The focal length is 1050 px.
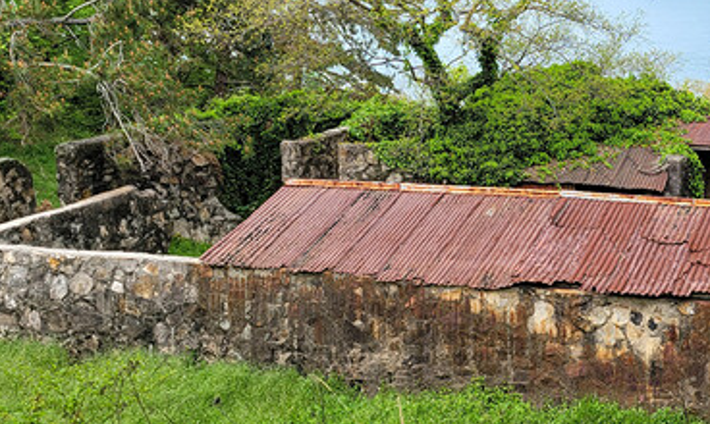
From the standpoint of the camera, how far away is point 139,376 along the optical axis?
10.1m

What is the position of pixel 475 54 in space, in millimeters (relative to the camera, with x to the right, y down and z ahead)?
(2078, -2702, 18106)

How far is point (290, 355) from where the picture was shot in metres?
10.7

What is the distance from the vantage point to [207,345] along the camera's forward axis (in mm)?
11117

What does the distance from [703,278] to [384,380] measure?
3.20 meters

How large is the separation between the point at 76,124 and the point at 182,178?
28.5 ft

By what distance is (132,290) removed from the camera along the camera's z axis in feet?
37.5

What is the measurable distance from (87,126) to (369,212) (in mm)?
15146

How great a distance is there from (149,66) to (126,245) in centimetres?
454

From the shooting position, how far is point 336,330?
10.5m

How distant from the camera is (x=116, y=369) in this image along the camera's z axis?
8.55 meters

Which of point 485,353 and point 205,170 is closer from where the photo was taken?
point 485,353

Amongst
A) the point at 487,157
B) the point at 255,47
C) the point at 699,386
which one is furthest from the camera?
the point at 255,47

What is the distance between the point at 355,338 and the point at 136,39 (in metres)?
12.9

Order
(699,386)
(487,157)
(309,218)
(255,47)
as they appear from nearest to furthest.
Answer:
1. (699,386)
2. (309,218)
3. (487,157)
4. (255,47)

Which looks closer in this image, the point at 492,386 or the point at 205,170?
the point at 492,386

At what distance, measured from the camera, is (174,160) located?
1787cm

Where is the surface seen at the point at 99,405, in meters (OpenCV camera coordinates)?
(-1.76, 1.34, 7.27)

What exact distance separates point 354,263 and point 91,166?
808 cm

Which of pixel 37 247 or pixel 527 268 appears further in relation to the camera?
pixel 37 247

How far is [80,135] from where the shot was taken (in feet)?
81.9

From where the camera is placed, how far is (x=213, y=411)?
31.6 ft

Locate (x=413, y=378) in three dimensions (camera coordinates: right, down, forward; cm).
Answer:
(58, 164, 1022)
